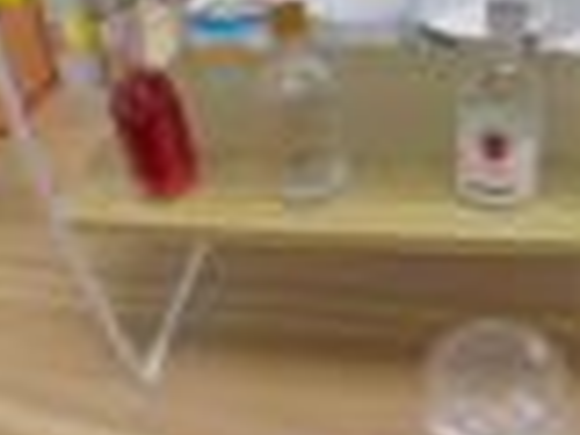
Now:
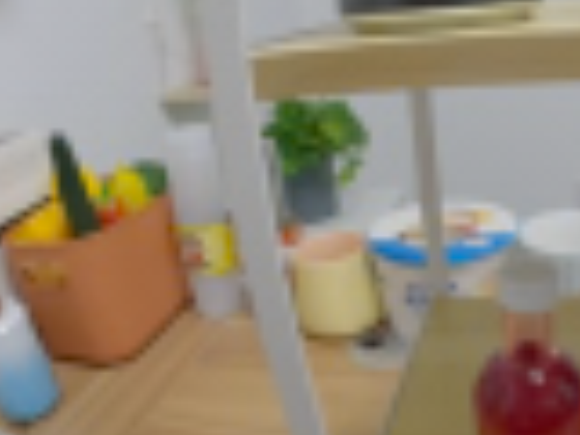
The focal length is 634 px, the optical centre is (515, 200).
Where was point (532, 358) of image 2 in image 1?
[138, 77]
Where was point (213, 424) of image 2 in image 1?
[58, 173]
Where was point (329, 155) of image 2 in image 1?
out of view
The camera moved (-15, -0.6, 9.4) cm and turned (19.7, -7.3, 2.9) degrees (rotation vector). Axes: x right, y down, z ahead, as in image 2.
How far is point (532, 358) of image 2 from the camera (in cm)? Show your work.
Match in image 1: (138, 77)
Lens distortion: too large to triangulate
Depth ≈ 18.8 cm
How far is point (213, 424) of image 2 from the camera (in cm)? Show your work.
Match in image 1: (58, 173)
Lens distortion: too large to triangulate
Depth ≈ 49.0 cm
